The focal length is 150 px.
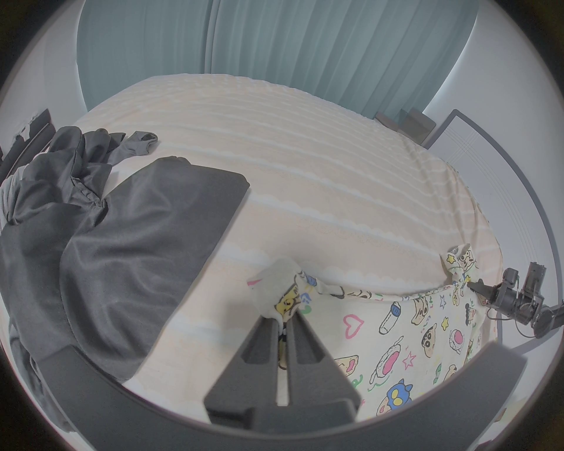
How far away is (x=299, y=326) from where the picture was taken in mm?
67

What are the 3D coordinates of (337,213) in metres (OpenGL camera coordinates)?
(0.083, 0.019, -0.220)

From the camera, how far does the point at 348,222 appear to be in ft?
0.706

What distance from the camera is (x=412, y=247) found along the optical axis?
22.8 centimetres

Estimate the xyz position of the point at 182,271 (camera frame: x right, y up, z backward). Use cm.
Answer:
(-8.8, -4.1, -11.9)

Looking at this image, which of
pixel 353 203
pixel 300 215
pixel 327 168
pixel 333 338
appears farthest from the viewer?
pixel 327 168

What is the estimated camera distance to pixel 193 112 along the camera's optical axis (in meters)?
0.297

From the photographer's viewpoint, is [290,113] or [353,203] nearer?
[353,203]

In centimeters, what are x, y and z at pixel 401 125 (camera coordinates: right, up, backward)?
(111.0, 93.4, -101.9)

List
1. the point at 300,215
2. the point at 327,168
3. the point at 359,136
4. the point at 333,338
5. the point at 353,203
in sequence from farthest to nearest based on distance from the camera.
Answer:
the point at 359,136, the point at 327,168, the point at 353,203, the point at 300,215, the point at 333,338

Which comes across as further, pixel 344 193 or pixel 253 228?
pixel 344 193

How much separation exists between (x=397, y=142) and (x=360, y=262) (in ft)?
2.685

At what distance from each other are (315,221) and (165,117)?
421 mm

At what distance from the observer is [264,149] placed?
10.32 inches

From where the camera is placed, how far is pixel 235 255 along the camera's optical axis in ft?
0.492

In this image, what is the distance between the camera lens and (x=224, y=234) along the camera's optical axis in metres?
0.159

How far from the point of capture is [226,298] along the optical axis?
0.407 ft

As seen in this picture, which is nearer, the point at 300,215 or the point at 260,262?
the point at 260,262

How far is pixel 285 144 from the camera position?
11.43 inches

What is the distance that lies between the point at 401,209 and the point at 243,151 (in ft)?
1.132

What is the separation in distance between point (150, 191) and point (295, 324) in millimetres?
171

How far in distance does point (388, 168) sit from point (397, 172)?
0.041 meters

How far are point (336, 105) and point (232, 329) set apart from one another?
1.027 m
